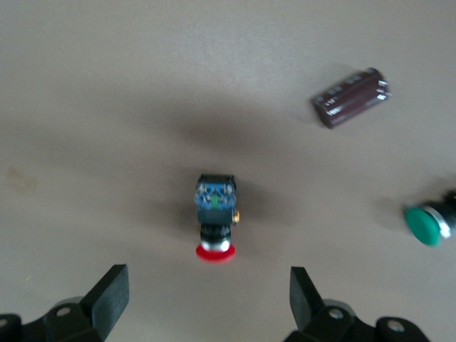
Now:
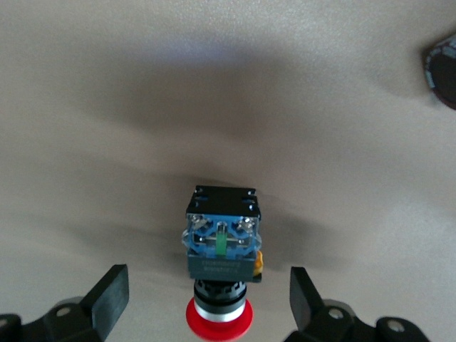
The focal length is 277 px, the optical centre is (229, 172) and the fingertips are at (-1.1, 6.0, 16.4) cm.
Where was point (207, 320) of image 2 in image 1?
[208, 251]
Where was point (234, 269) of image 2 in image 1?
[222, 216]
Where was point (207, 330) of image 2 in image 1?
[208, 256]
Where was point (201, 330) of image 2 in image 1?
[204, 257]
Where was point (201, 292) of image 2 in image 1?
[204, 232]
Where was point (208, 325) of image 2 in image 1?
[208, 254]
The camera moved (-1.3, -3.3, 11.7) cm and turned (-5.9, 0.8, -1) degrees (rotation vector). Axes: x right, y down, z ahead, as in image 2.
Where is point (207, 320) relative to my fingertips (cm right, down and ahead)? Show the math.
Same point in image 1: (208, 251)
Lens distortion: small
With the camera's turn undone = (208, 251) rotated by (5.9, -0.8, 1) degrees = (204, 221)
Parallax in y = 221 − 320 = -99 px
Pixels from centre = 221 − 172 = 49 px
Depth = (focal length × move down − pixels from centre × move ahead) / parallax = (277 × (-3.3) − 49 × 11.7) / (-99) = (-914.1 − 573.3) / (-99) = -1487.4 / (-99) = 15.0 cm
Right of the camera = (x − centre x) × depth / focal length = (207 − 229) × 15.0 / 277 = -1.2 cm
Down from the camera = (y − centre y) × depth / focal length = (320 − 172) × 15.0 / 277 = 8.0 cm
Offset = (right, down, depth) − fingertips = (-1.2, 8.0, 15.0) − (-1.1, 6.0, 16.4) = (-0.1, 2.0, -1.4) cm
If I closed now, would that point be between the fingertips? no
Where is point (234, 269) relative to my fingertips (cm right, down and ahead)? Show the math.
Same point in image 1: (222, 216)
Lens distortion: small
With the camera's turn undone = (222, 216) rotated by (5.9, -0.8, 1) degrees = (218, 187)
Parallax in y = 187 − 269 = -82 px
Pixels from centre = 187 − 172 = 15 px
Depth = (focal length × move down − pixels from centre × move ahead) / parallax = (277 × (-3.3) − 15 × 11.7) / (-82) = (-914.1 − 175.5) / (-82) = -1089.6 / (-82) = 13.3 cm
Right of the camera = (x − centre x) × depth / focal length = (234 − 229) × 13.3 / 277 = 0.2 cm
Down from the camera = (y − centre y) × depth / focal length = (269 − 172) × 13.3 / 277 = 4.7 cm
Offset = (right, down, depth) − fingertips = (0.2, 4.7, 13.3) − (-1.1, 6.0, 16.4) = (1.3, -1.3, -3.1) cm
If I closed now, would that point be between the fingertips? maybe
